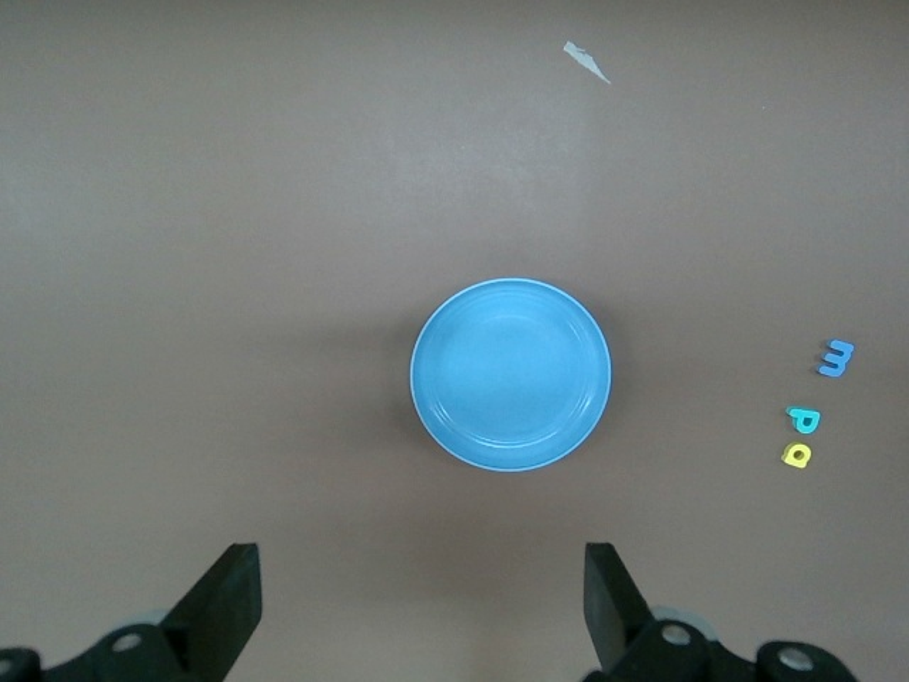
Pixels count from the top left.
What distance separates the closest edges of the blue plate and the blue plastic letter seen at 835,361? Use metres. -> 0.216 m
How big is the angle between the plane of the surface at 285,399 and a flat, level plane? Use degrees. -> 0°
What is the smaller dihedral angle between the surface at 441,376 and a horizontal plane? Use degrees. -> 16°
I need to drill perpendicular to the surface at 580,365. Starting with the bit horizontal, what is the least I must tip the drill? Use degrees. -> 71°
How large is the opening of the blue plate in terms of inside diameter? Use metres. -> 0.184 m
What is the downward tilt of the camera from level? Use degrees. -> 79°
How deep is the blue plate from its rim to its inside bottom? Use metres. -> 0.017 m
